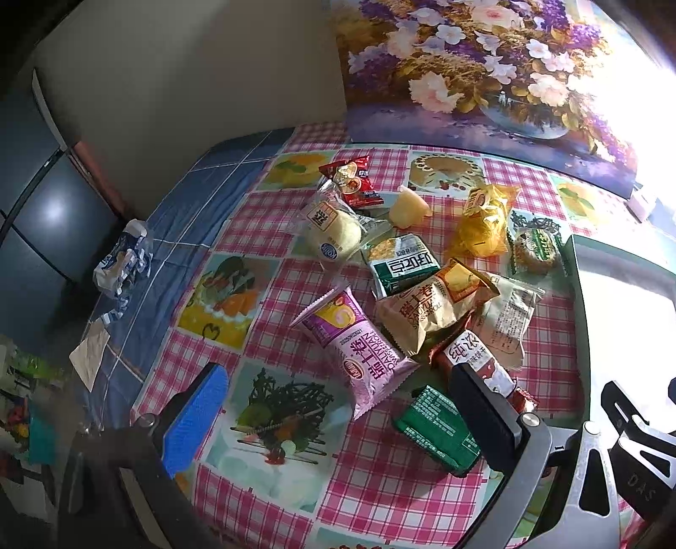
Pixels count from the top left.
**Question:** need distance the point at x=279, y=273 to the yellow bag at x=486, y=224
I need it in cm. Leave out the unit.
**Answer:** 22.7

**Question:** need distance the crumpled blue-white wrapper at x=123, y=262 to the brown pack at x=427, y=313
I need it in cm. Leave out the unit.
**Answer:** 44.4

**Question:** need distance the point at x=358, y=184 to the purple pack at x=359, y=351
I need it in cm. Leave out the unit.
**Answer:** 20.7

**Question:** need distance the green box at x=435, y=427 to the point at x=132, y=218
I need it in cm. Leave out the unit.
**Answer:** 160.6

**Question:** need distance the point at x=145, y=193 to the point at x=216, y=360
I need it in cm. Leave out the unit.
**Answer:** 111.8

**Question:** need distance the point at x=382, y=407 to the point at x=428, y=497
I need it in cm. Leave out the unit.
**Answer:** 8.9

